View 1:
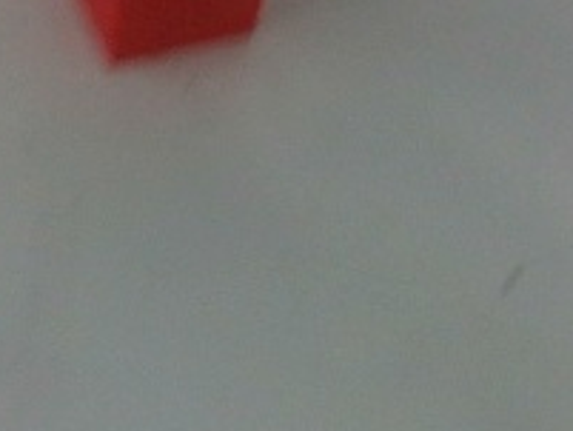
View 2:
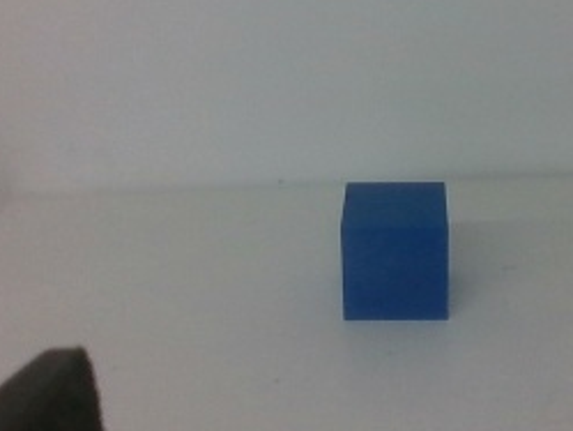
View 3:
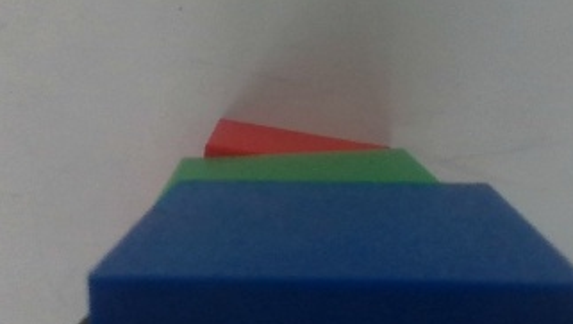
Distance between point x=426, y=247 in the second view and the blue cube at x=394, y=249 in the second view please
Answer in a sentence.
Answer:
The distance of point x=426, y=247 in the second view from the blue cube at x=394, y=249 in the second view is about 15 mm.
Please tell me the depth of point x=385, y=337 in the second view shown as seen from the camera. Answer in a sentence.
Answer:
By my estimate, point x=385, y=337 in the second view shown is 496 mm from the camera.
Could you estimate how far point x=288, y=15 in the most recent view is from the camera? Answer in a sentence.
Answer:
Point x=288, y=15 in the most recent view has a depth from the camera of 234 mm.
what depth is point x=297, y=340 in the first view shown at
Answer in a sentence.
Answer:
The camera's distance to point x=297, y=340 in the first view shown comes out to 381 mm.
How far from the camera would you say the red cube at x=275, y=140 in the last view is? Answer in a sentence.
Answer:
Measured from the camera, the red cube at x=275, y=140 in the last view is 232 mm away.
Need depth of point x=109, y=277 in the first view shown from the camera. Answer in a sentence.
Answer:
Looking through the camera, point x=109, y=277 in the first view shown is about 379 mm away.
